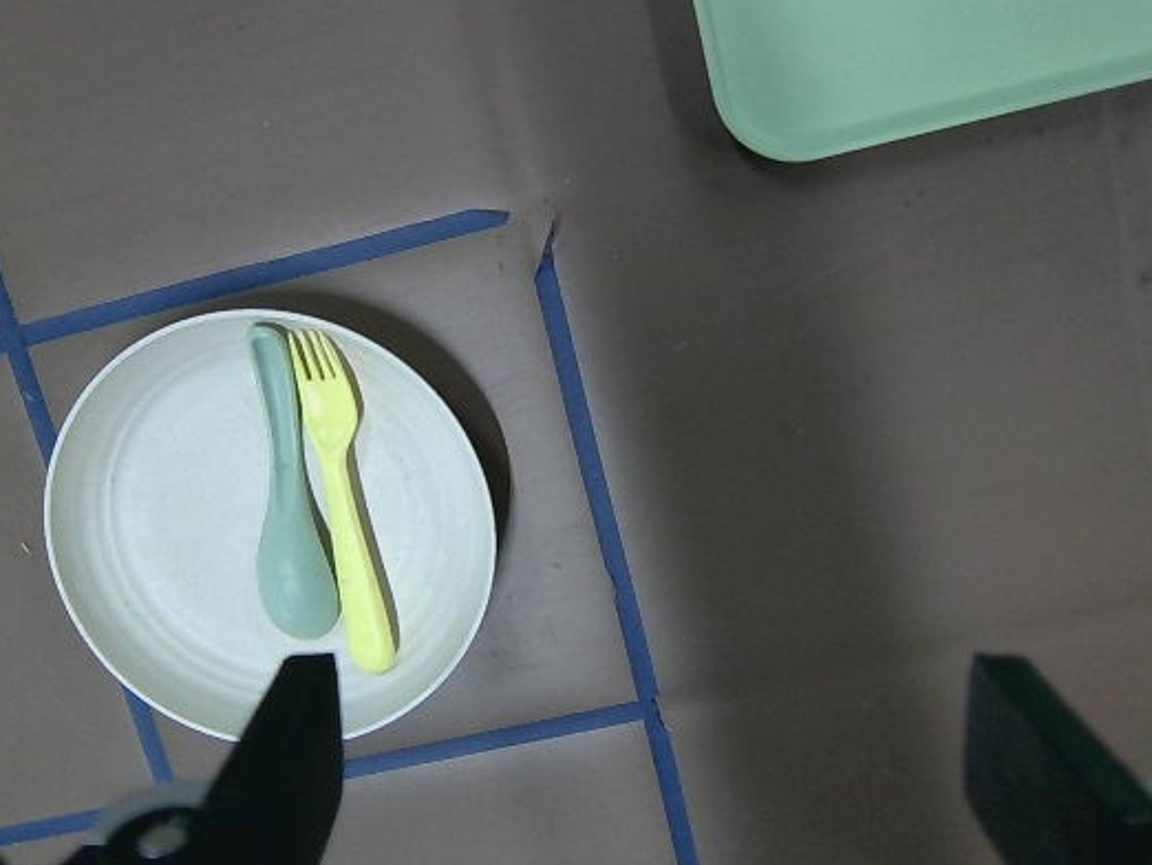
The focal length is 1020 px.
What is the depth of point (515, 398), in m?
0.45
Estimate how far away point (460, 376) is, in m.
0.45
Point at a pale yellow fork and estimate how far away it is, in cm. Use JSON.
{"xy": [327, 393], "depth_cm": 44.2}
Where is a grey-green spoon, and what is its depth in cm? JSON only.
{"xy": [299, 590], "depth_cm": 46.6}
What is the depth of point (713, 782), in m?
0.48
